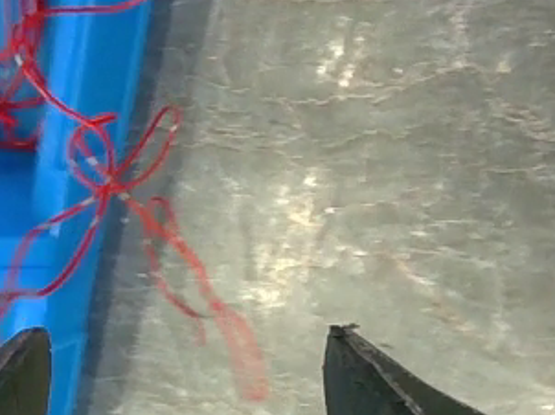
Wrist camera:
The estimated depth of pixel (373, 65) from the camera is 263 mm.
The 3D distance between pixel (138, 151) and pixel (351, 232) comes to 99 mm.
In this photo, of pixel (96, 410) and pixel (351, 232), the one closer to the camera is pixel (351, 232).
